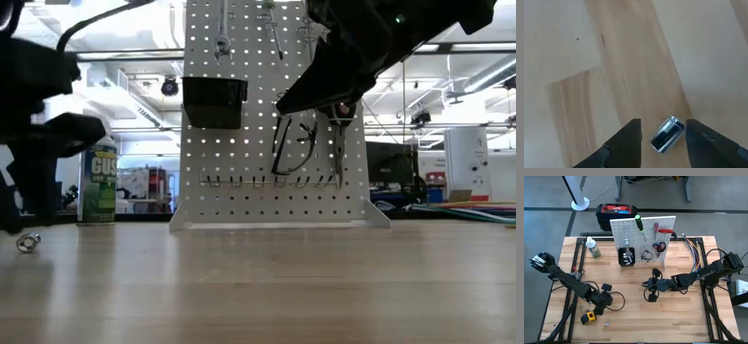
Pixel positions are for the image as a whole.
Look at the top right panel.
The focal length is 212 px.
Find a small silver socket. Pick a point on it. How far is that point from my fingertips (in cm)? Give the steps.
Where the fingertips would meet: pixel (664, 127), depth ≈ 11.0 cm
Small silver socket: pixel (667, 135), depth ≈ 11.7 cm
Forward = object depth - fingertip depth = 11.7 - 11.0 = 0.7 cm
Right of the fingertips ≈ 0.2 cm
Down from the fingertips ≈ 0.6 cm
Straight-line distance = √(forward² + right² + down²) = √(0.7² + 0.2² + 0.6²) = 0.9 cm
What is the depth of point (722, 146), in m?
0.074
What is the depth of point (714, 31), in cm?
12.6
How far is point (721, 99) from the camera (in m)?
0.122
